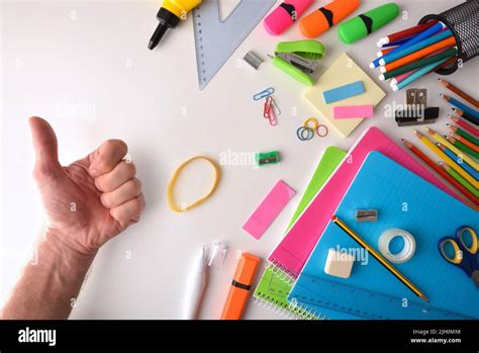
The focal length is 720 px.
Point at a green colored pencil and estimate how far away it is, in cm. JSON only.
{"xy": [418, 64], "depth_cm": 92.2}
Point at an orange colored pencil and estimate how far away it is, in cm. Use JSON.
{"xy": [419, 54], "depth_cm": 92.1}
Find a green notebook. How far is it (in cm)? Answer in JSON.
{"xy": [275, 275], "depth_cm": 97.4}
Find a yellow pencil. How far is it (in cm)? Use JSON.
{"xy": [379, 258], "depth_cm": 94.9}
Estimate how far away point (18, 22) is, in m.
0.982
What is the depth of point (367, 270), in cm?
95.6
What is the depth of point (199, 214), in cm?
97.7
